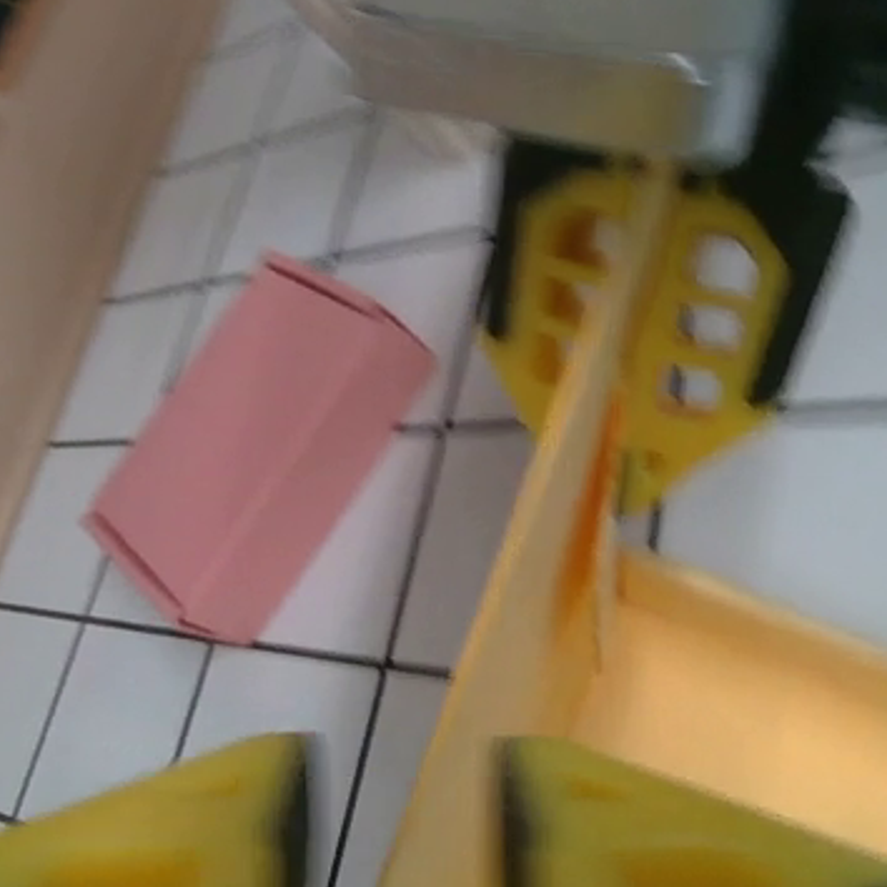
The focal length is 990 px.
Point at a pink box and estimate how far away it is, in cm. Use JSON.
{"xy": [259, 442], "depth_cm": 41.6}
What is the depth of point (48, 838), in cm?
7.1
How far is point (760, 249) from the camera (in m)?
0.150
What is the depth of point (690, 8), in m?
0.086
